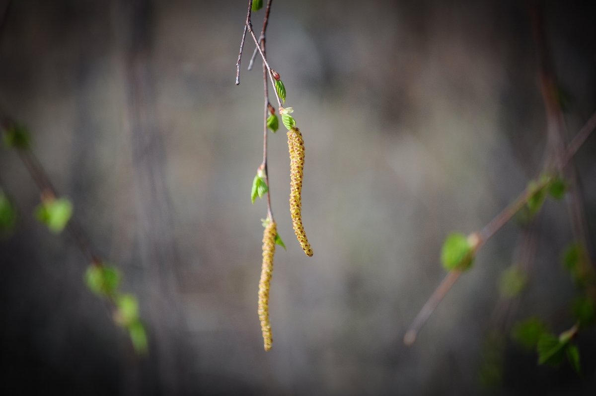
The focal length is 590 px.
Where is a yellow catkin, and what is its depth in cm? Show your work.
Location: (297, 186)
Opposite edges: (294, 127), (307, 255)
Apparent size = sqrt((307 - 294)^2 + (255 - 127)^2) = 129 px
Real size: about 3.9 cm
Depth = focal length * real size / apparent size = 590 * 3.9 / 129 = 17.8 cm
